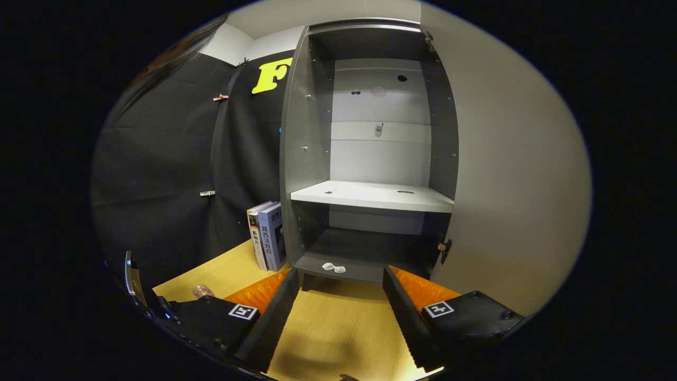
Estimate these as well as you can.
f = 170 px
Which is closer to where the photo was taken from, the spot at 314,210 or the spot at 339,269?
the spot at 339,269
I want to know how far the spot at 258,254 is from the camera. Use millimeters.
460 millimeters
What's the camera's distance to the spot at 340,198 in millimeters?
300 millimeters
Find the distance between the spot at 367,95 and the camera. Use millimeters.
476 millimeters
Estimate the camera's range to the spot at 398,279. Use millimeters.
112 millimeters
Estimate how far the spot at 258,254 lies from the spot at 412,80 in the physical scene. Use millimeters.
854 millimeters
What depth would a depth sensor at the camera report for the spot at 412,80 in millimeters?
430 millimeters
